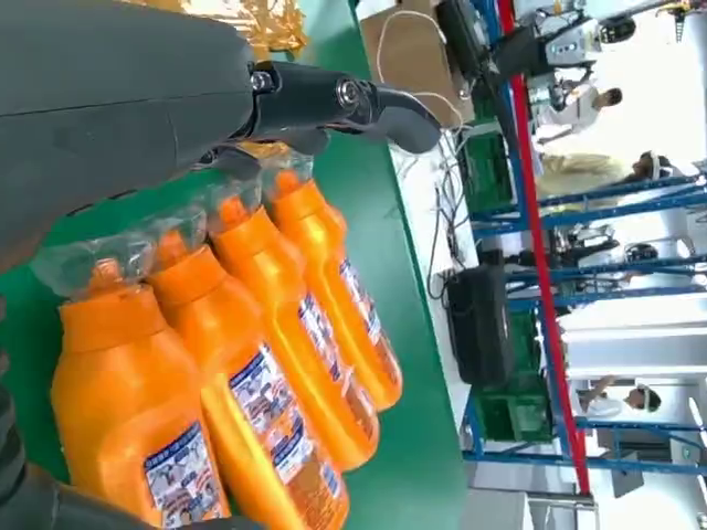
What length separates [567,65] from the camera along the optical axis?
334.0cm

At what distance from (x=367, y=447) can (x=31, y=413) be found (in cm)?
26.7

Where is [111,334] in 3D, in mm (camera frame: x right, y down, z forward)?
(-126, 36, 237)

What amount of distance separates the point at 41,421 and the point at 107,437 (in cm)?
6.6

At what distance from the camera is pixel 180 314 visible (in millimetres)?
287

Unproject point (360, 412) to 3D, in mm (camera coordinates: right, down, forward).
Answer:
(6, 133, 429)

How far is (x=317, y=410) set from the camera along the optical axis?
1.274 ft

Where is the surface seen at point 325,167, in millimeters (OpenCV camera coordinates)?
(-37, -126, 610)

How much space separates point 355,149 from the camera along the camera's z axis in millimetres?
694

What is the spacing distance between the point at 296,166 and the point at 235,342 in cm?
19.7

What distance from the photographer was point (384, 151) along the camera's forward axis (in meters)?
0.80

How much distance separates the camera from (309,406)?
38.6 cm

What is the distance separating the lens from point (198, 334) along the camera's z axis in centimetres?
28.7

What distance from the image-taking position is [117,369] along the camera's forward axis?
23.3cm

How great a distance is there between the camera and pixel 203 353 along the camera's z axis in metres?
0.29
